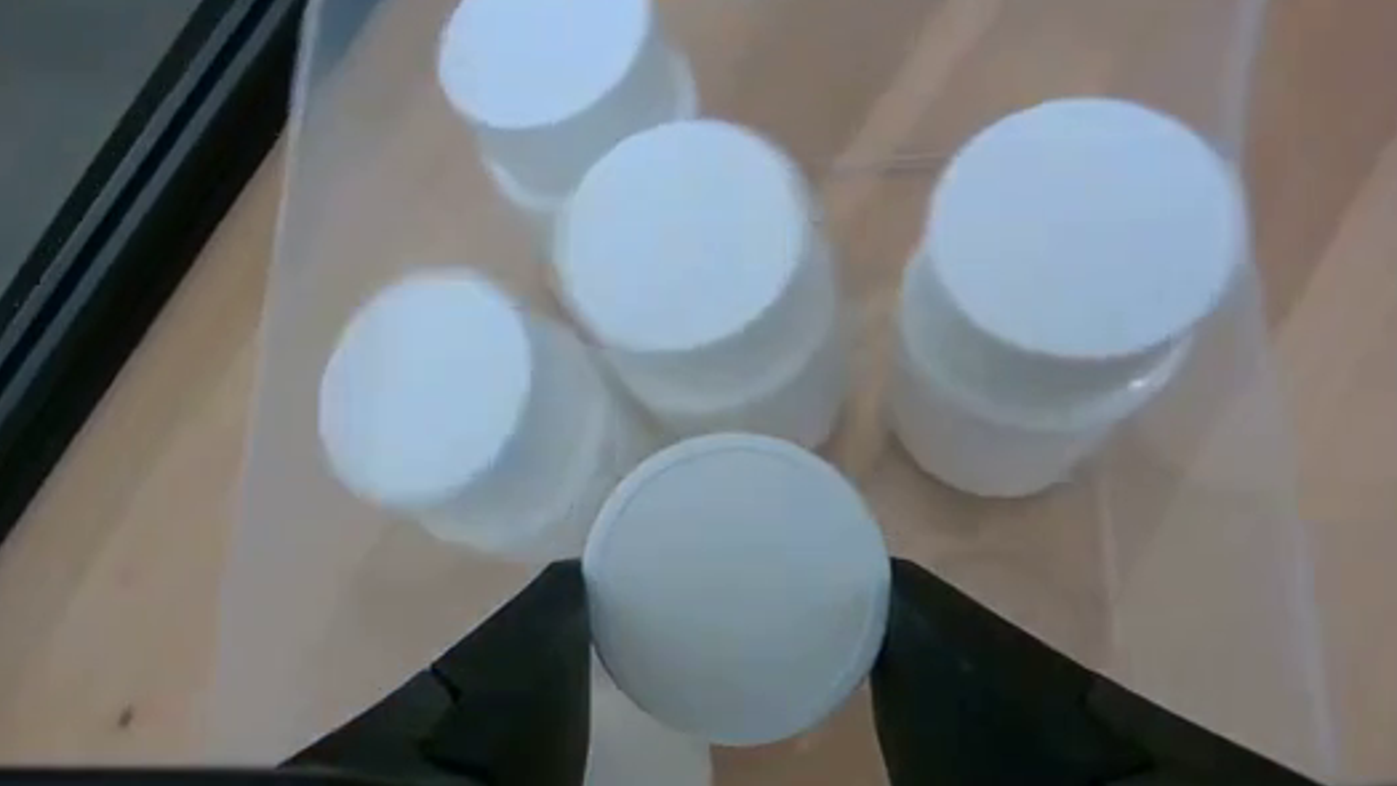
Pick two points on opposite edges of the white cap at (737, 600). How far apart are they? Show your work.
Physical span: about 3.6 cm
Edges: (737, 435), (737, 744)
Span in the image = 744 - 435 = 309 px
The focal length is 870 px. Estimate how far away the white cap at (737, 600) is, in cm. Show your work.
Distance from the camera = focal length * physical span / span in the image = 870 * 3.6 / 309 = 10.1 cm
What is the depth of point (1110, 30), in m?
0.19
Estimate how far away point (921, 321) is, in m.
0.12
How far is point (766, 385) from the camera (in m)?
0.13
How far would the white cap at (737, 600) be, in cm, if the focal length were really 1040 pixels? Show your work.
Distance from the camera = focal length * physical span / span in the image = 1040 * 3.6 / 309 = 12.1 cm
